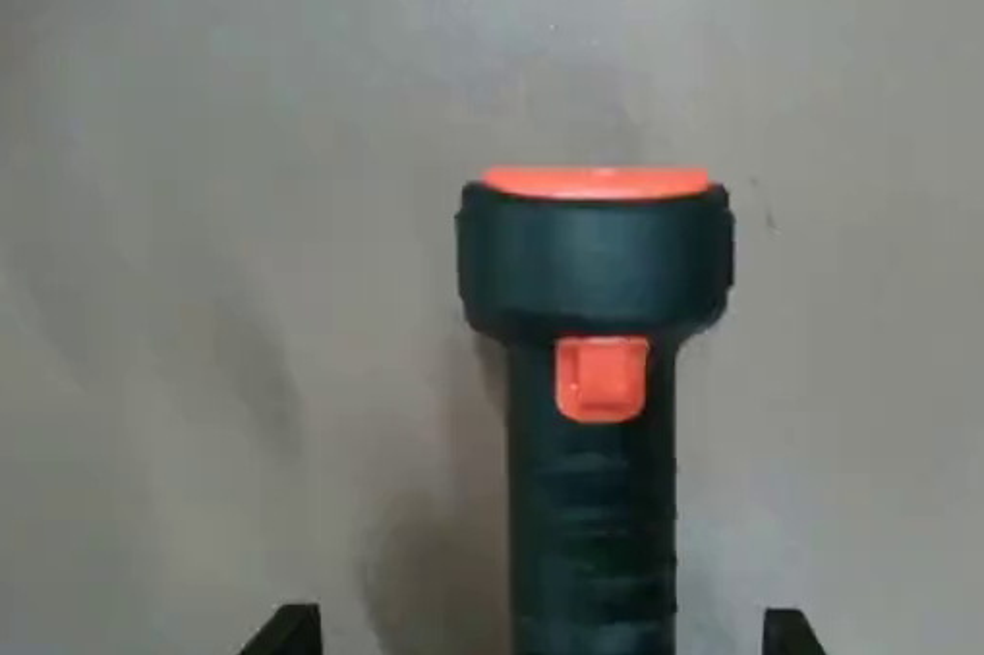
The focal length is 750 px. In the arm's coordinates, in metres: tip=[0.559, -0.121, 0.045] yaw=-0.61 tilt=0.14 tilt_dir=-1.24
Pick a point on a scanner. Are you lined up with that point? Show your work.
Scanner: pixel (596, 578)
Spot straight below the gripper: (547, 618)
Error right in the picture ≈ 0.008 m
Error up in the picture ≈ 0.020 m
Picture right, in the arm's axes = (cos(yaw), sin(yaw)) = (cos(-0.61), sin(-0.61)) = (0.820, -0.573)
Picture up, in the arm's axes = (-sin(yaw), cos(yaw)) = (0.573, 0.820)
Move = error right · picture right + error up · picture up = 0.008 · (0.820, -0.573) + 0.020 · (0.573, 0.820) = (0.018, 0.012) m
Goal = tip + move = (0.559, -0.121) + (0.018, 0.012) = (0.577, -0.109) m
Length of the move = √(0.018² + 0.012²) = 0.022 m
Lined up (within 0.02 m)? 0.022 ≥ 0.02, so no
